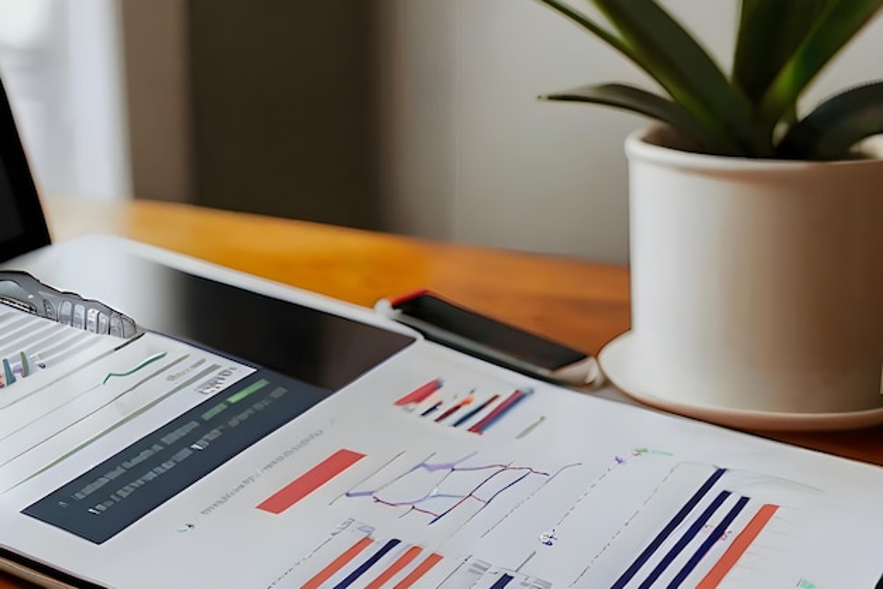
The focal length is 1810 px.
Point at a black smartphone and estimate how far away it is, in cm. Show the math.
Pixel: (490, 338)
Endpoints: (380, 301), (600, 377)
Apparent span = sqrt((600 - 380)**2 + (377 - 301)**2) = 233 px
True span ~ 12.3 cm
Depth = focal length * true span / apparent span = 1810 * 12.3 / 233 = 95.5 cm
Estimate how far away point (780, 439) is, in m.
0.87
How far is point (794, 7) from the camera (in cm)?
85.1
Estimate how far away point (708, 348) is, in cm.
87.8
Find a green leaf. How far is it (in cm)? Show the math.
Pixel: (646, 109)
Endpoints: (540, 96), (738, 147)
Apparent span = sqrt((738 - 540)**2 + (147 - 96)**2) = 204 px
True span ~ 9.9 cm
Depth = focal length * true span / apparent span = 1810 * 9.9 / 204 = 87.8 cm
